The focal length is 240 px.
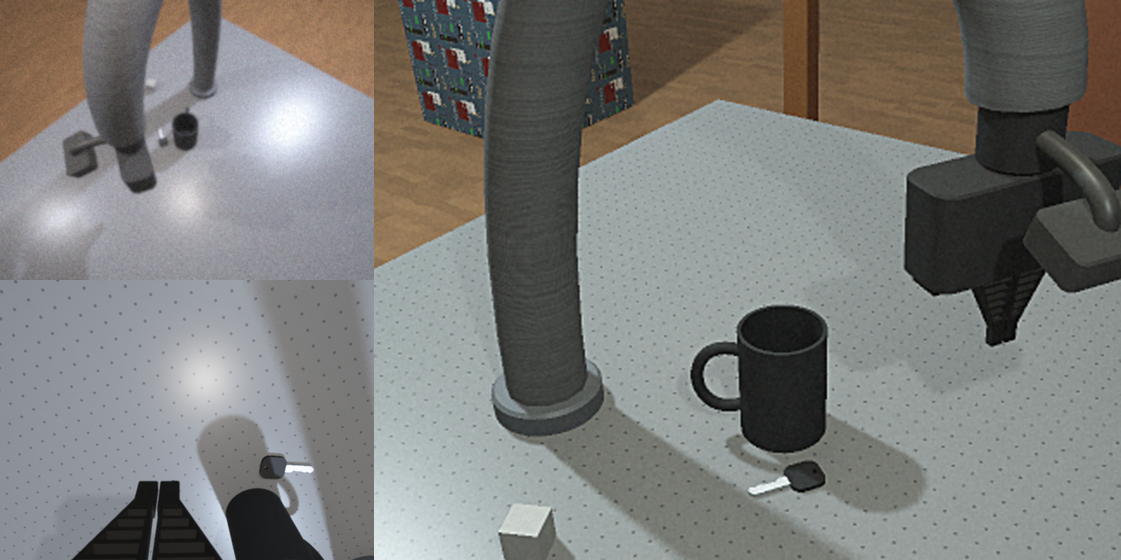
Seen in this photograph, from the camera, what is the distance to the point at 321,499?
0.28 meters

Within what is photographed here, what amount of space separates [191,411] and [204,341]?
2.63 inches

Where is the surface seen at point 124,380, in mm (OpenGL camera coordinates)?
(-59, 37, -229)

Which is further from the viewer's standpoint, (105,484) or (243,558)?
(105,484)

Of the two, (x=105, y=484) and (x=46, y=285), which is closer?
(x=46, y=285)

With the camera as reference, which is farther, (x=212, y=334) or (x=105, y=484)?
(x=105, y=484)

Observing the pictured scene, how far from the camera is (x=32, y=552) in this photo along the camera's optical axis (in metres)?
0.30

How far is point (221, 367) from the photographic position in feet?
0.74

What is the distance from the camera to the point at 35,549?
0.30 m

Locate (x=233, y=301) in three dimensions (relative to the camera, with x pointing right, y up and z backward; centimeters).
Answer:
(3.9, 10.2, -20.7)

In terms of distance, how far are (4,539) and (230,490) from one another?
0.28 metres

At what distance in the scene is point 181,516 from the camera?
0.09m

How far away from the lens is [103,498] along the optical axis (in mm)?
275

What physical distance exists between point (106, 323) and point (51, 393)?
0.284 feet

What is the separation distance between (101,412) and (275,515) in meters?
0.20

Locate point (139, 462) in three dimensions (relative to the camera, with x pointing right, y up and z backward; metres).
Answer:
(-0.051, -0.045, -0.260)

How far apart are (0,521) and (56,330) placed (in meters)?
0.23

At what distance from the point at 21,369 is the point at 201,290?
17.7 centimetres

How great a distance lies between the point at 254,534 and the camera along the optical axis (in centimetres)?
21.9

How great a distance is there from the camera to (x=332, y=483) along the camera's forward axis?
0.27 m

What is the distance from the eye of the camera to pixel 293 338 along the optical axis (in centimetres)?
21.8
